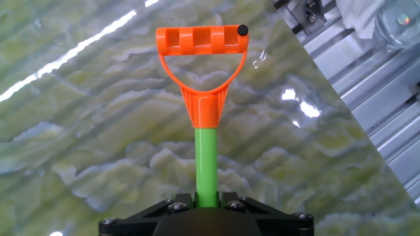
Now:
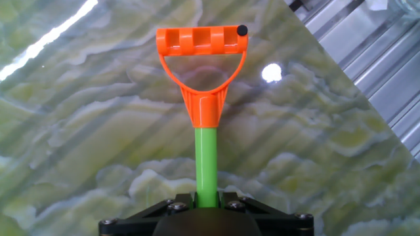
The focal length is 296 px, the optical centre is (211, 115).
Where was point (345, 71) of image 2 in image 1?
[334, 86]
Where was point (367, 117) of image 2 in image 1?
[349, 126]
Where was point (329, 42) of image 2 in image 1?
[322, 61]
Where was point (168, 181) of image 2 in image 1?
[180, 159]
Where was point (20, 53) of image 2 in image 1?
[76, 47]
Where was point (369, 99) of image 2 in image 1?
[352, 111]
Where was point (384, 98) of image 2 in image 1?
[365, 112]
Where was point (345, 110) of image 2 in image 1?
[331, 118]
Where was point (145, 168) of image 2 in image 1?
[164, 146]
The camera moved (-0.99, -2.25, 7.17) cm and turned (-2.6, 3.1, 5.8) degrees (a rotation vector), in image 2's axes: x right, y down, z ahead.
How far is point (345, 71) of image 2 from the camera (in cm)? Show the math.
Same point in image 1: (334, 86)
Lens distortion: small
With the camera's turn undone = (334, 86) rotated by (2.6, -3.1, -5.8) degrees = (312, 62)
Disparity in x = 312 - 345 = -33 px
Pixels from centre = 312 - 211 = 101 px
Depth = (focal length · move right - pixels from centre · move ahead) / disparity = (296 · (-0.99) - 101 · 7.17) / (-33) = (-293.04 - 724.17) / (-33) = -1017.21 / (-33) = 30.8 cm
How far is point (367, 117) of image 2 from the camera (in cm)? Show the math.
Same point in image 1: (349, 126)
Lens distortion: small
With the camera's turn undone = (349, 126) rotated by (2.6, -3.1, -5.8) degrees = (330, 100)
Disparity in x = 330 - 367 = -37 px
Pixels from centre = 330 - 211 = 119 px
Depth = (focal length · move right - pixels from centre · move ahead) / disparity = (296 · (-0.99) - 119 · 7.17) / (-37) = (-293.04 - 853.23) / (-37) = -1146.27 / (-37) = 31.0 cm
